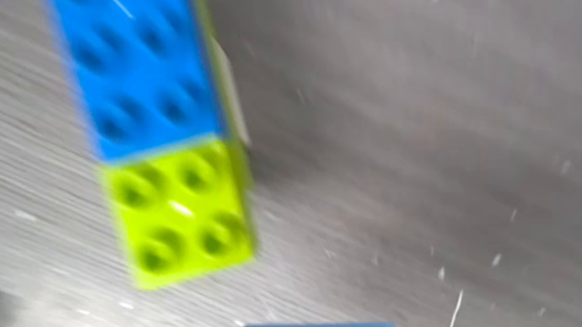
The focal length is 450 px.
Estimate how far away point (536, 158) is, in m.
0.169
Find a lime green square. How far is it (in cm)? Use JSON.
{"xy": [186, 234], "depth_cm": 11.7}
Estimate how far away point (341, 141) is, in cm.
17.0
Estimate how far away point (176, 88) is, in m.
0.111
